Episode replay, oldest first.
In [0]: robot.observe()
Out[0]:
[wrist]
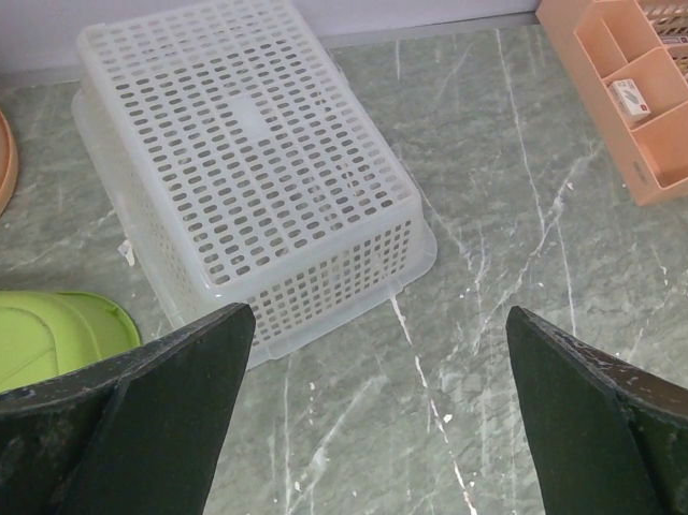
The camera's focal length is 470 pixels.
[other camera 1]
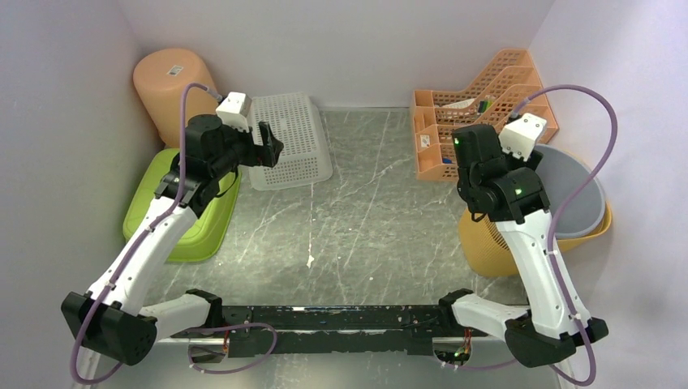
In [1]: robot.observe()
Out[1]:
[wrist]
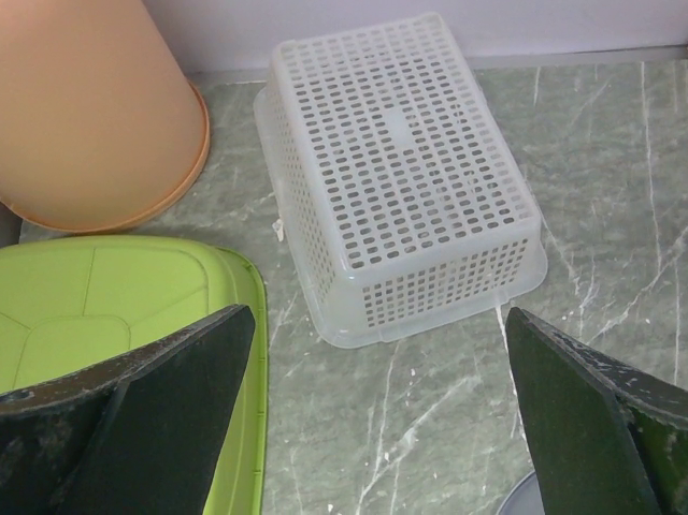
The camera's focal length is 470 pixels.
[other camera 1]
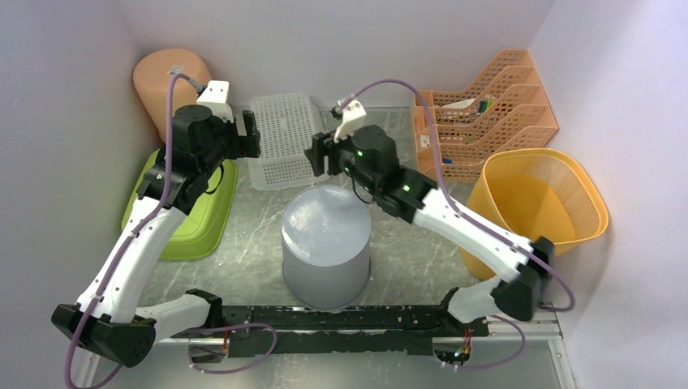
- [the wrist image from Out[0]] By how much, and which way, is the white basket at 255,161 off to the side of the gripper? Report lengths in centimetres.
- left by 11.2 centimeters
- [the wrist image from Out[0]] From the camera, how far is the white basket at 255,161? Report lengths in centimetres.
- approx. 37.9 centimeters
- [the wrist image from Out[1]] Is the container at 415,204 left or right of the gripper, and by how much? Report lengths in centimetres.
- right by 2.1 centimeters
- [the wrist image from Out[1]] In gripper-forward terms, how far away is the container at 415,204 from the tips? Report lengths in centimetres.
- approx. 22.6 centimeters
